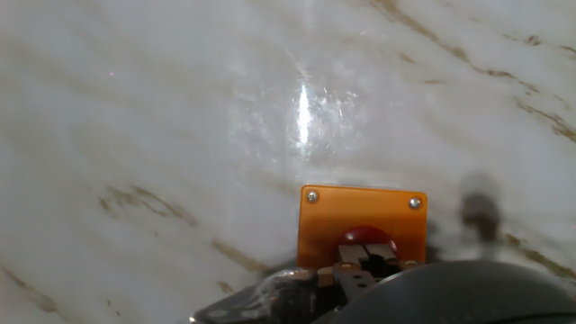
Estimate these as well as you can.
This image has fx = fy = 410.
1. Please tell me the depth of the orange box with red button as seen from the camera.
About 23.5 centimeters.
